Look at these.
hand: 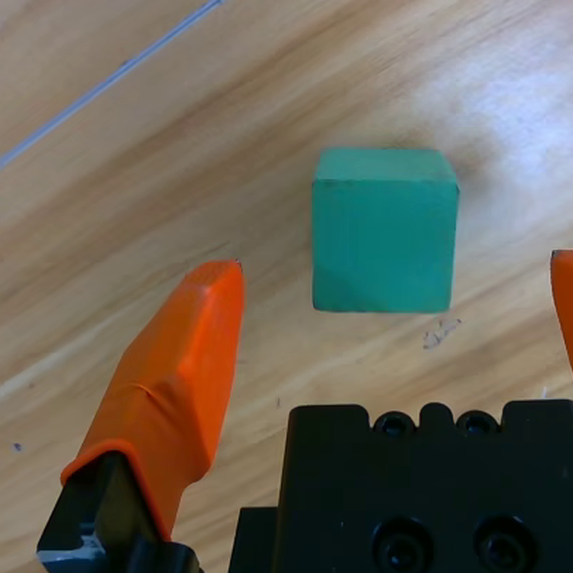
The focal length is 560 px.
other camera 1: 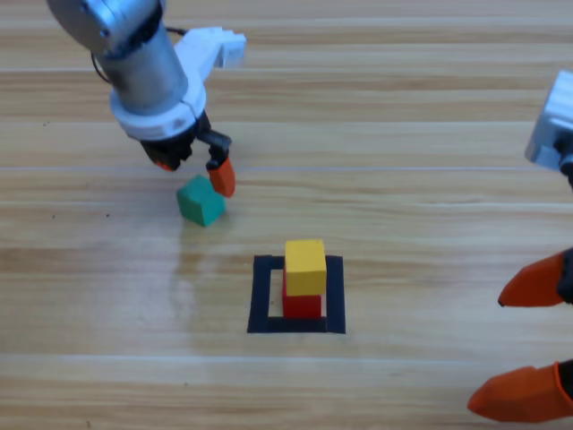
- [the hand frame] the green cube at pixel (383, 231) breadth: 39 mm
